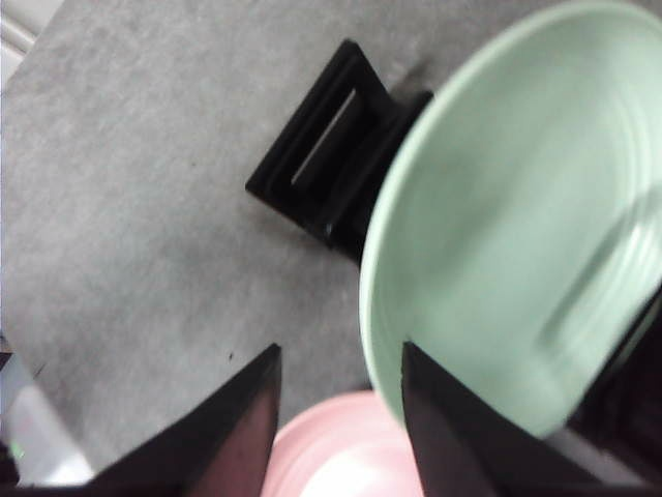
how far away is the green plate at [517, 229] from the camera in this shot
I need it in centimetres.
Around 22.1 centimetres

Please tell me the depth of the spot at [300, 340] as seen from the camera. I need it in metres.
Around 0.348 metres

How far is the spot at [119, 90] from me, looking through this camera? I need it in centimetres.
Around 49.6 centimetres

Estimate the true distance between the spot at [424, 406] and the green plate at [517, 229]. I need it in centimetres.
Around 14.8 centimetres

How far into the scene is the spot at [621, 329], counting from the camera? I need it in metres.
Around 0.256 metres

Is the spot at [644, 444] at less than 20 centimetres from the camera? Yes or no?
No

